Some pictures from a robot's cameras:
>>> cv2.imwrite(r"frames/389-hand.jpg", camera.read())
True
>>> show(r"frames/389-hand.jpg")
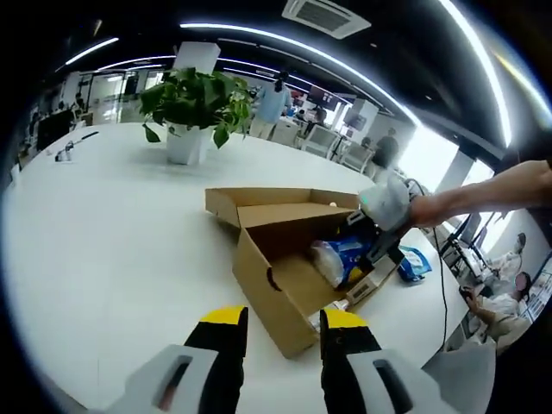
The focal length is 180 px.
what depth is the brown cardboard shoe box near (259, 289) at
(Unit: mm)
205
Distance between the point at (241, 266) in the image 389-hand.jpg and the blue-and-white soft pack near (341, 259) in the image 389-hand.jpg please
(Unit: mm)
171
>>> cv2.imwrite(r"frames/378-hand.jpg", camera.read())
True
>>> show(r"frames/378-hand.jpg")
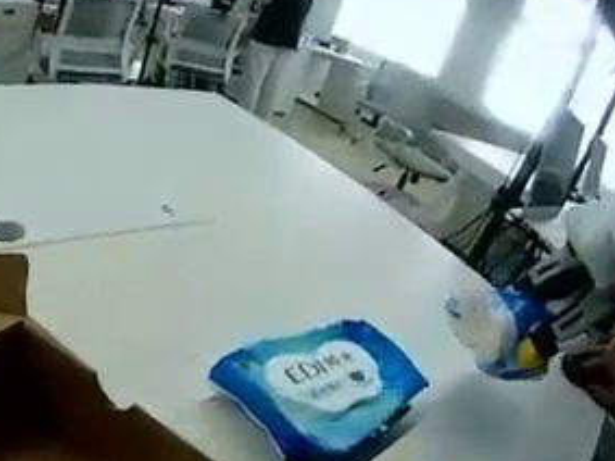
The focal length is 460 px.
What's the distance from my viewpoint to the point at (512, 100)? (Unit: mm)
3877
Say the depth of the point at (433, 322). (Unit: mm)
589
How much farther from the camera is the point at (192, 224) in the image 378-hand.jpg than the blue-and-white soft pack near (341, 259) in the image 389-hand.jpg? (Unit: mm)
270
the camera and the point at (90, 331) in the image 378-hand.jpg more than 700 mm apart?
no
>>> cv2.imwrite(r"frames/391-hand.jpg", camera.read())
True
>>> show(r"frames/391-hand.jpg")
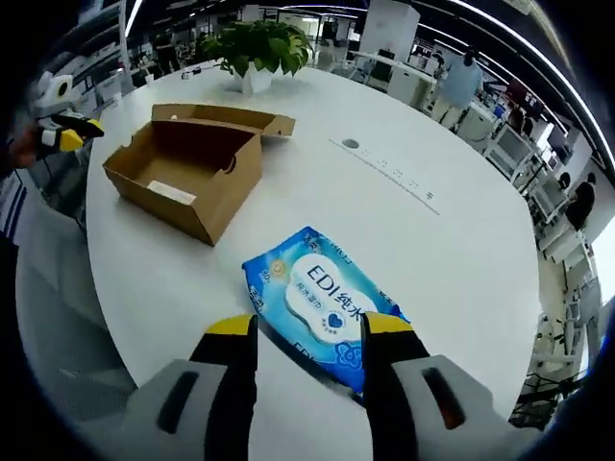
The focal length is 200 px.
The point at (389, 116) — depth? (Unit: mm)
584
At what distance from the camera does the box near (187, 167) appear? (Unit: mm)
342
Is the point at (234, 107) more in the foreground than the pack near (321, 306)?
no
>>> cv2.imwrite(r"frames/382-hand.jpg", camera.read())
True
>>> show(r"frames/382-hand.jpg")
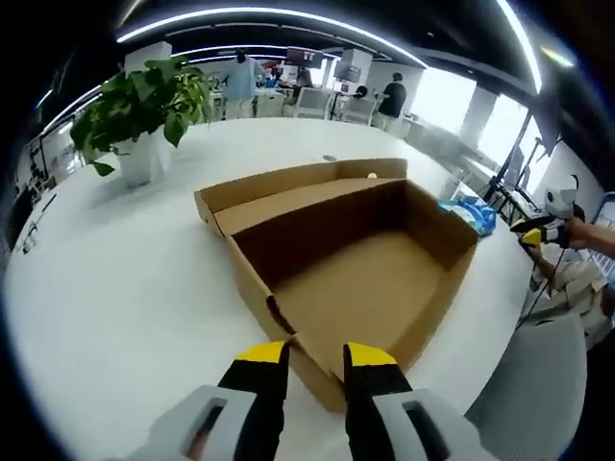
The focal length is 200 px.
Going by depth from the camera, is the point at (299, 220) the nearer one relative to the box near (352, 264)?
yes
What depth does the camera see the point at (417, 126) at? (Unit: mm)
3301
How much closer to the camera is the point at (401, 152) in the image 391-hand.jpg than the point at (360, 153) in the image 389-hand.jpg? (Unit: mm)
2432
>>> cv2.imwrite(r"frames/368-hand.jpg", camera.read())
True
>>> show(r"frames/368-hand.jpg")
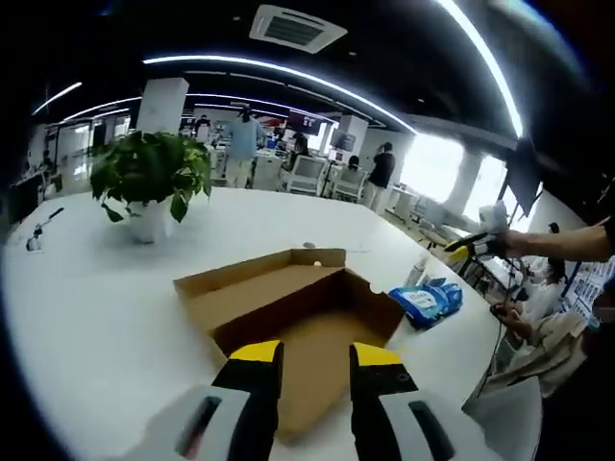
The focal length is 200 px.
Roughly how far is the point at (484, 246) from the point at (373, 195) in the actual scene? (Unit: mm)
3230
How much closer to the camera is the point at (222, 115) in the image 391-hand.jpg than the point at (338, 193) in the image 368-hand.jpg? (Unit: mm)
2883
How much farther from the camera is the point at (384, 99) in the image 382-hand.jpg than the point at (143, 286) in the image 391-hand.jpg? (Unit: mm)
2191
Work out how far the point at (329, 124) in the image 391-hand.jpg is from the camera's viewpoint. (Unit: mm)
483
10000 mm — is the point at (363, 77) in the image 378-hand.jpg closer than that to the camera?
yes
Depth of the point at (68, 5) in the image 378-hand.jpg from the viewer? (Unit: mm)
1960
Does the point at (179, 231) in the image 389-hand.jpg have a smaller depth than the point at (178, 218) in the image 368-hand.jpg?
yes
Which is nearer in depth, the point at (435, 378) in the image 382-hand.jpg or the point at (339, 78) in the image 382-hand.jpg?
point at (435, 378) in the image 382-hand.jpg
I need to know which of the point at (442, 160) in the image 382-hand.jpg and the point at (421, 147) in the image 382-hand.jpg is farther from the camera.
point at (421, 147) in the image 382-hand.jpg
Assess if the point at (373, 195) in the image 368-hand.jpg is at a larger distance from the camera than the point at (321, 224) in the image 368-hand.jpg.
yes
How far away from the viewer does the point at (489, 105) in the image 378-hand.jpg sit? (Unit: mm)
4009
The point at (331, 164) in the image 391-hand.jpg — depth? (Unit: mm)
388
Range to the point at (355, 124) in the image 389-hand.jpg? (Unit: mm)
3063
